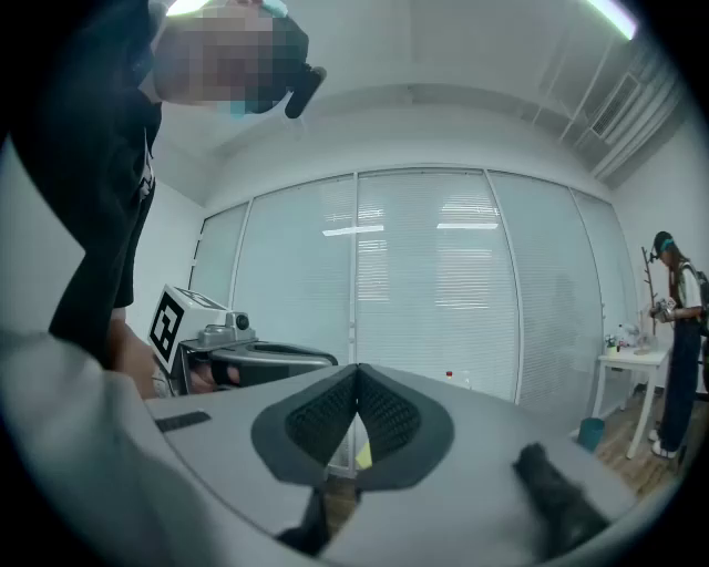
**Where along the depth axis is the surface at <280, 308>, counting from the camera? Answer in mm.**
Approximately 1172 millimetres

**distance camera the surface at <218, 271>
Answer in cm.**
Approximately 140.8 centimetres

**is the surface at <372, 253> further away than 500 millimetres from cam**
Yes

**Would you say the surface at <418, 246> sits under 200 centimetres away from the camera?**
Yes

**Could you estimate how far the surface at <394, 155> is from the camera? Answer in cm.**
Approximately 126.1 centimetres

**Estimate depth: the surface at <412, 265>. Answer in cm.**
Approximately 106.0 centimetres

